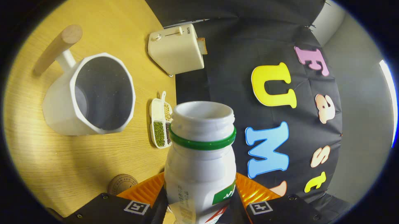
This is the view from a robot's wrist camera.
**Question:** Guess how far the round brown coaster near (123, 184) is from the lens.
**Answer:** ~197 mm

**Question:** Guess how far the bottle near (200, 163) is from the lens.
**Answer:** ~79 mm

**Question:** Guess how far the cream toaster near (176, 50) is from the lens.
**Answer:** ~449 mm

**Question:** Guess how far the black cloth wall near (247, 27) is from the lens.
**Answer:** ~871 mm

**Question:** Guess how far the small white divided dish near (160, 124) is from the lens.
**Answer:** ~432 mm

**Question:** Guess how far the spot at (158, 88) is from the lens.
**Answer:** ~503 mm

